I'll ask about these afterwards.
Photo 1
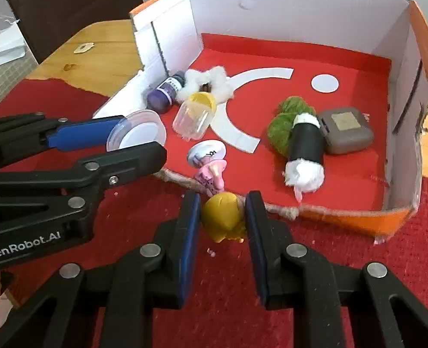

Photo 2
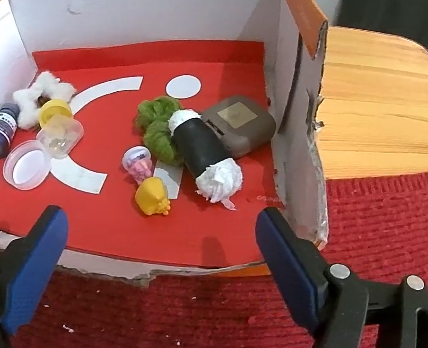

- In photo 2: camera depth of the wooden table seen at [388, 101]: 26.3cm
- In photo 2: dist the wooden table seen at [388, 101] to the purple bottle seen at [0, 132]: 37.4cm
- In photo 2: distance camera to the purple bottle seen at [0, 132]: 19.5cm
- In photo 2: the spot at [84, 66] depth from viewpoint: 27.7cm
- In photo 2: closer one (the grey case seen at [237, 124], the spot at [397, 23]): the grey case seen at [237, 124]
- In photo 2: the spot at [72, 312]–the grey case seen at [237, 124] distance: 16.4cm
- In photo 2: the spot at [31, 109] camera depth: 22.5cm
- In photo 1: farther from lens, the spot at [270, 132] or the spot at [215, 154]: the spot at [270, 132]
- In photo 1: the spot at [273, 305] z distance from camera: 7.0cm
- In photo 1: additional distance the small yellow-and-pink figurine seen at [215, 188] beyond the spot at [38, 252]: 4.6cm
